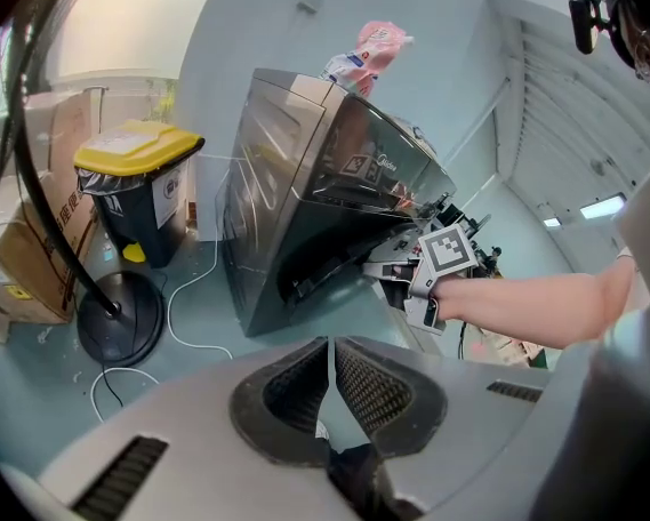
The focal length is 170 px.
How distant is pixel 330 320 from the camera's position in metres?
0.934

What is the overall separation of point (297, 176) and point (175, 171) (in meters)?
0.633

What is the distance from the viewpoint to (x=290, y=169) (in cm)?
21.0

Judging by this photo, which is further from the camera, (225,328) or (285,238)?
(225,328)

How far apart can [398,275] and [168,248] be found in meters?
0.927

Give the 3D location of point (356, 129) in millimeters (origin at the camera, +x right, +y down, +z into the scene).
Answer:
(34, -142, 156)

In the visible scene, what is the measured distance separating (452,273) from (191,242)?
1.071 metres

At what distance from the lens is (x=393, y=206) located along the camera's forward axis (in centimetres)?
32.2

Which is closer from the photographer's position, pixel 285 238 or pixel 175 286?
pixel 285 238

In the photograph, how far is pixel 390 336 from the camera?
1.077m

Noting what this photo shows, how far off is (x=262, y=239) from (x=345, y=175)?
202mm

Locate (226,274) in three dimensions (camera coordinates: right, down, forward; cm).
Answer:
(-49.1, 7.4, 79.4)

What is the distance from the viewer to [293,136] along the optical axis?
19.6 cm

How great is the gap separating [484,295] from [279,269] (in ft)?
1.098

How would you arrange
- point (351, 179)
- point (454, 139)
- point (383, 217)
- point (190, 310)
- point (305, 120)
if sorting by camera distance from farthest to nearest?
point (454, 139)
point (190, 310)
point (383, 217)
point (351, 179)
point (305, 120)

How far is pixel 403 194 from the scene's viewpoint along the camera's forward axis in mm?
303

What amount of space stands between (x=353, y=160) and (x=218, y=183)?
0.723m

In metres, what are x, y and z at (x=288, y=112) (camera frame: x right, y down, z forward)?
(-0.054, -0.213, 0.197)

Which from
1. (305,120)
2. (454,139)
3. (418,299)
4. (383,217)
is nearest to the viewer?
(305,120)

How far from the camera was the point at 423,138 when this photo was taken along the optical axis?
1.113ft

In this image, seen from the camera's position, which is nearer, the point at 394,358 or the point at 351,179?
the point at 394,358

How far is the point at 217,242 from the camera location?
0.861 meters

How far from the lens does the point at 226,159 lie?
0.594 metres
